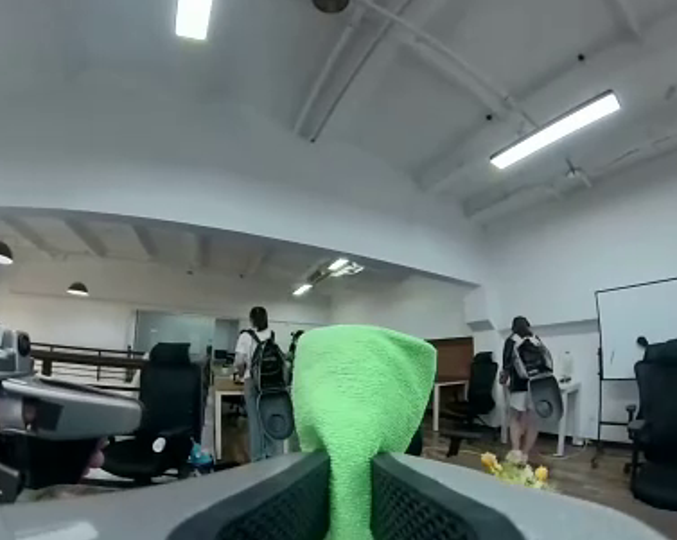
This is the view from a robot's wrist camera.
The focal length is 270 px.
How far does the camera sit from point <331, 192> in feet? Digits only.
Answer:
9.1
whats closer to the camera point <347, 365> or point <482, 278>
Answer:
point <347, 365>
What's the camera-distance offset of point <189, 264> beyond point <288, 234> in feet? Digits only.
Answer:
10.4
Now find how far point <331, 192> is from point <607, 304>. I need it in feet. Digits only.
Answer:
9.8
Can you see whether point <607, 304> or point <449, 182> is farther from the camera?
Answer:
point <449, 182>
